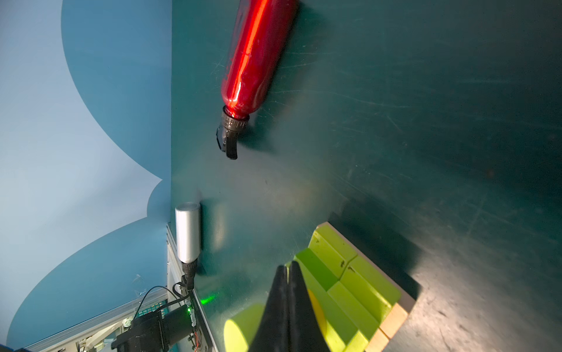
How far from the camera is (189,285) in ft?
1.356

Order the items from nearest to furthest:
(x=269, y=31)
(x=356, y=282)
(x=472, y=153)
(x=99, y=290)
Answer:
(x=472, y=153), (x=356, y=282), (x=269, y=31), (x=99, y=290)

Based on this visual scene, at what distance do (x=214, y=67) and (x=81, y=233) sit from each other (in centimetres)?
62.3

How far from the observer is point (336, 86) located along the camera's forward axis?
156mm

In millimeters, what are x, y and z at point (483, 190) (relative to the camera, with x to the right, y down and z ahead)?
(100, 14, 98)

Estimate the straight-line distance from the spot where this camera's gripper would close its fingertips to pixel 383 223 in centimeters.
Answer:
8.3

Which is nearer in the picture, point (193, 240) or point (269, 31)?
point (269, 31)

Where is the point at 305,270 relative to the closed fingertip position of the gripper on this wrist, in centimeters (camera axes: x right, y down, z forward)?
(1.6, 1.7, 3.7)

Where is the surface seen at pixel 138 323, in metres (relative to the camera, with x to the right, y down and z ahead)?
(-0.312, 0.329, 0.429)

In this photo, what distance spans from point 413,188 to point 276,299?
10.1 centimetres

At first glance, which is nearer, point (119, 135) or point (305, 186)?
point (305, 186)

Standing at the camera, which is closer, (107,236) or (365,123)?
(365,123)

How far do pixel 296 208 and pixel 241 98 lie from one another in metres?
0.117

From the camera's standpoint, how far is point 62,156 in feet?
1.591

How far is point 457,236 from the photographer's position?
107 mm

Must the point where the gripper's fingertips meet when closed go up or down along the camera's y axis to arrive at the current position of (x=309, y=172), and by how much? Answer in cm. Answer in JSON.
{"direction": "up", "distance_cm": 4.1}

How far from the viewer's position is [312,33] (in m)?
0.169

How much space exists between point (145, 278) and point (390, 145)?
923 mm

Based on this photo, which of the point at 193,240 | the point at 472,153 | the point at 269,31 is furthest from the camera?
the point at 193,240

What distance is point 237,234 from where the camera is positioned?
0.302 meters

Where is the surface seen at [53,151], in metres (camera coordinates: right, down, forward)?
(-0.550, -0.023, 0.473)

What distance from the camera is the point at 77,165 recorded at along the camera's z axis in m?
0.506

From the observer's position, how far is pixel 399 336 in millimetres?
134

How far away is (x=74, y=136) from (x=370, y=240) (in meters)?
0.677

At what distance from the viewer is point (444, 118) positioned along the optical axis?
0.353 ft

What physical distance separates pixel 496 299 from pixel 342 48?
16.4 cm

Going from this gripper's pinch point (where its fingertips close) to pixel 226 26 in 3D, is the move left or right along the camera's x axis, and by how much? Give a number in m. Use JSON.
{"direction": "left", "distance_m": 0.079}
